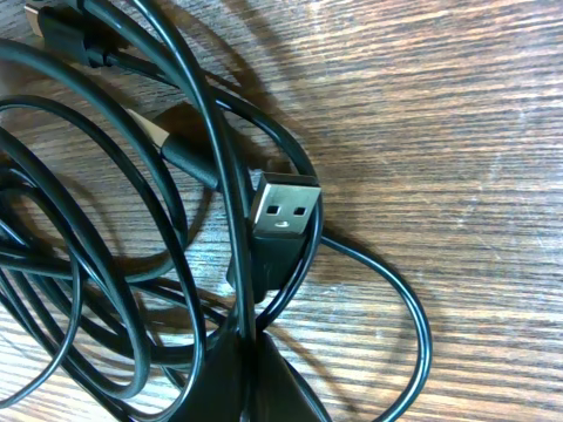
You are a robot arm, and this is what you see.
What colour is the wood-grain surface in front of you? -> Brown
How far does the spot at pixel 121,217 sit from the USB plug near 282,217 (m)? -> Straight line: 0.061m.
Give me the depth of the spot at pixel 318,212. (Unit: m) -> Close to 0.090m.
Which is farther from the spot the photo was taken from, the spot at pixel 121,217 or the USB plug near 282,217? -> My answer is the spot at pixel 121,217.
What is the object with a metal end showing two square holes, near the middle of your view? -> A USB plug
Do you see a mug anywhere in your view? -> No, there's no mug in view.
